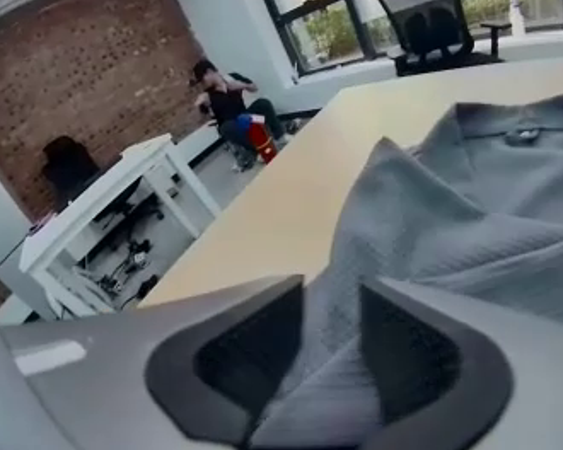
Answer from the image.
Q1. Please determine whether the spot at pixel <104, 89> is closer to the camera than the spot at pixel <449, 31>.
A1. no

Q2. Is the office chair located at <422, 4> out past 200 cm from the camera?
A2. no

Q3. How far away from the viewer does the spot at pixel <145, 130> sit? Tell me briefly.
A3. The range from the camera to the spot at pixel <145, 130> is 264.1 cm.

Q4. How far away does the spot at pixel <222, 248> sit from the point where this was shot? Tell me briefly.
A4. The spot at pixel <222, 248> lies at roughly 30.0 cm from the camera.

